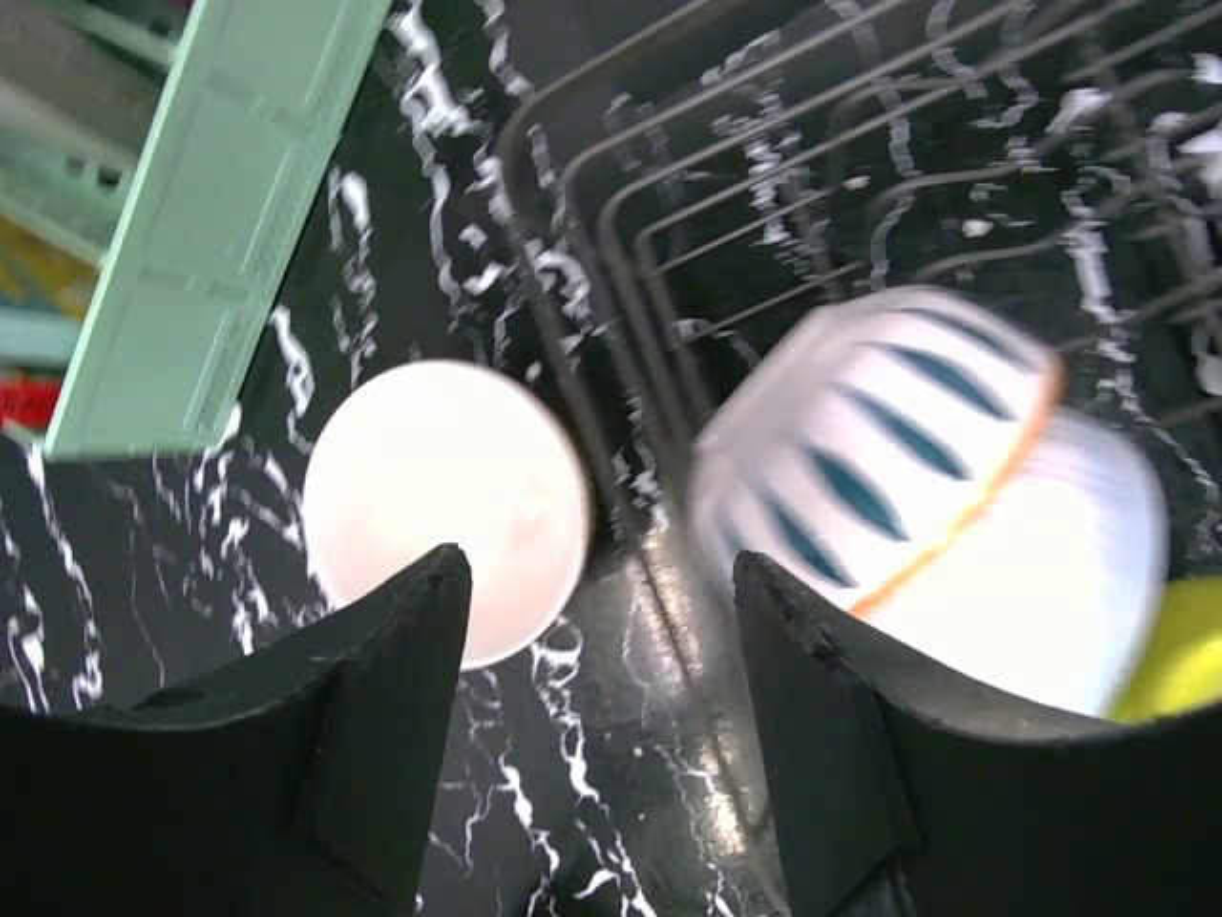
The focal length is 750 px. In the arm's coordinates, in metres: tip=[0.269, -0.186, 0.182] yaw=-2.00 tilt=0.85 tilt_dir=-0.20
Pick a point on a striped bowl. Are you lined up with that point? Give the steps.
Striped bowl: pixel (936, 535)
Spot straight below the gripper: (705, 494)
Gap right in the picture: about 0.067 m
Gap up in the picture: about 0.004 m
Picture right, in the arm's axes = (cos(yaw), sin(yaw)) = (cos(-2.00), sin(-2.00)) = (-0.416, -0.909)
Picture up, in the arm's axes = (-sin(yaw), cos(yaw)) = (0.909, -0.416)
Move = gap right * picture right + gap up * picture up = 0.067 * (-0.416, -0.909) + 0.004 * (0.909, -0.416) = (-0.024, -0.063) m
New position = tip + move = (0.269, -0.186) + (-0.024, -0.063) = (0.245, -0.249) m
Distance to move = sqrt((-0.024)^2 + (-0.063)^2) = 0.067 m
Lined up (within 0.02 m)? 0.067 >= 0.02, so no
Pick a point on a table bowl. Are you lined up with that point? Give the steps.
Table bowl: pixel (449, 512)
Spot straight below the gripper: (705, 494)
Gap right in the picture: about -0.095 m
Gap up in the picture: about -0.007 m
Picture right, in the arm's axes = (cos(yaw), sin(yaw)) = (cos(-2.00), sin(-2.00)) = (-0.416, -0.909)
Picture up, in the arm's axes = (-sin(yaw), cos(yaw)) = (0.909, -0.416)
Move = gap right * picture right + gap up * picture up = -0.095 * (-0.416, -0.909) + (-0.007) * (0.909, -0.416) = (0.033, 0.089) m
New position = tip + move = (0.269, -0.186) + (0.033, 0.089) = (0.302, -0.097) m
Distance to move = sqrt(0.033^2 + 0.089^2) = 0.095 m
Lined up (within 0.02 m)? 0.095 >= 0.02, so no
